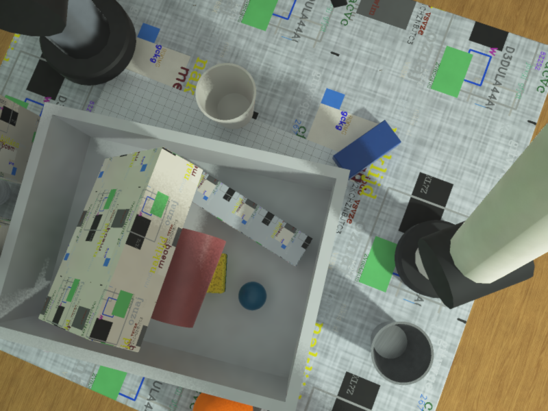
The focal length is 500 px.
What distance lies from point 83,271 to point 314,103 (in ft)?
1.318

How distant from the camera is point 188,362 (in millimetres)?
657

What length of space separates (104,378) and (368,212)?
45.2cm

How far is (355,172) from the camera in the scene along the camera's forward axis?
2.315ft

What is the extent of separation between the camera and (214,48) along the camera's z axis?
30.16 inches

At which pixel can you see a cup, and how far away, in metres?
(188,278), 0.574 metres

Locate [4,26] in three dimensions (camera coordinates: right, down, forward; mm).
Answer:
(-324, -215, 599)

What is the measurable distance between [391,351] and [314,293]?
18.3cm

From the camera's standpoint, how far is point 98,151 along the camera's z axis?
0.754 metres

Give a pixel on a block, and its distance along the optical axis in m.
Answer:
(367, 148), 0.708 m

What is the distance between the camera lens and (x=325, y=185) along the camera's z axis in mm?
683

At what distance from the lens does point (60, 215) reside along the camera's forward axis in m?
0.721

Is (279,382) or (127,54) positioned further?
(127,54)

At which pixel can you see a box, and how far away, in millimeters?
(251, 219), 689 millimeters

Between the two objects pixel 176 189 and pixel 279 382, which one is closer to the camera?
pixel 176 189

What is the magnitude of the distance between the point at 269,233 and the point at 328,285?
0.118 metres

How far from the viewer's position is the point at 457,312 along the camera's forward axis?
703mm

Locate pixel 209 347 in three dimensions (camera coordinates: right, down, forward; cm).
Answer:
(-9.2, 20.3, 71.3)

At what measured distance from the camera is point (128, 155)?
1.977 ft

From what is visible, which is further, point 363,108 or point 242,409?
point 363,108
